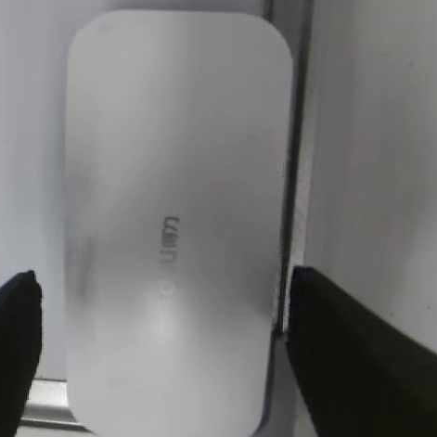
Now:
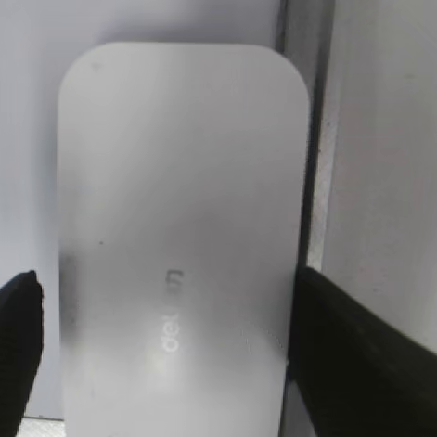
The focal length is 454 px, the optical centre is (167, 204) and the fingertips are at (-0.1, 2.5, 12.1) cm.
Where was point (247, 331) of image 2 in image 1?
[236, 286]
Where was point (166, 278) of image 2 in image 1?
[163, 224]
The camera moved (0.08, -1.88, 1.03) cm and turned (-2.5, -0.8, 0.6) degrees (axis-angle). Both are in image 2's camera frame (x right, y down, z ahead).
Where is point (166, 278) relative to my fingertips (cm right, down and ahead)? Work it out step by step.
Same point in image 1: (163, 224)
Lens distortion: small
With the camera's turn undone = (163, 224) rotated by (2.5, 0.8, -0.6) degrees = (169, 204)
Parallax in y = 204 − 278 = -74 px
Pixels from centre = 204 − 204 = 0 px
Depth = (focal length × move down − pixels from centre × move ahead) ÷ parallax = (454 × (-1.88) − 0 × 1.03) ÷ (-74) = (-853.52 − 0) ÷ (-74) = -853.52 ÷ (-74) = 11.5 cm
Right of the camera = (x − centre x) × depth ÷ focal length = (166 − 167) × 11.5 ÷ 454 = 0.0 cm
Down from the camera = (y − centre y) × depth ÷ focal length = (278 − 204) × 11.5 ÷ 454 = 1.9 cm
Offset = (right, down, depth) − fingertips = (0.0, 1.9, 11.5) − (-0.1, 2.5, 12.1) = (0.1, -0.6, -0.6) cm
If I closed now, would that point be between the fingertips? yes
